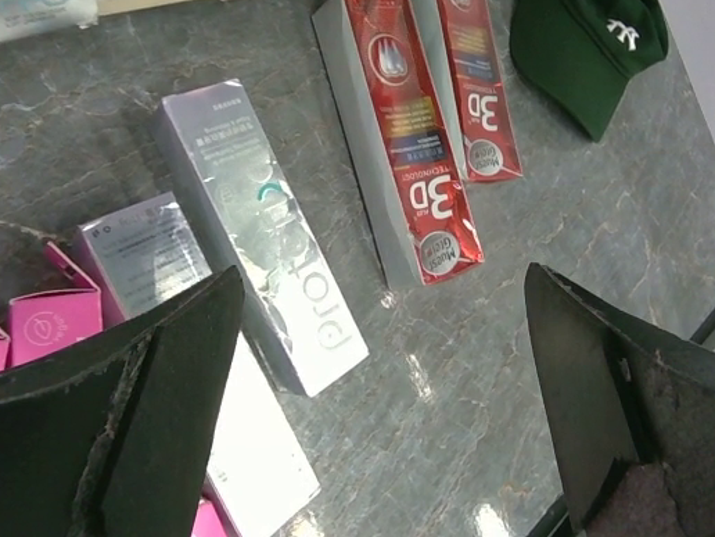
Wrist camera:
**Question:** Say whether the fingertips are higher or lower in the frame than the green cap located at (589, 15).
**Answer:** The fingertips are lower in the frame.

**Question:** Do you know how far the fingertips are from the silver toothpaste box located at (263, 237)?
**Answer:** I'd put it at 148 millimetres.

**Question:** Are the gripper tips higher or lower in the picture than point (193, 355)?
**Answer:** The gripper tips are higher in the picture.

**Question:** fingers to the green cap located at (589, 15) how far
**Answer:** Looks like 431 millimetres.

